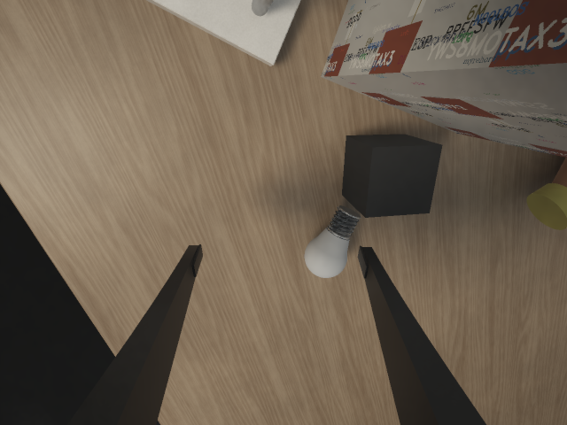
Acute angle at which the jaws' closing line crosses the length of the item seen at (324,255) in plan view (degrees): 66
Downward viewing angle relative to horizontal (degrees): 66
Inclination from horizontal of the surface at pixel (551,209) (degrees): 90
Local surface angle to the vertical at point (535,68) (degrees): 1
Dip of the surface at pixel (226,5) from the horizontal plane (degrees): 0
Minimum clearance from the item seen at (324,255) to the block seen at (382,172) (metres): 0.005
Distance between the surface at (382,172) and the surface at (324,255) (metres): 0.064
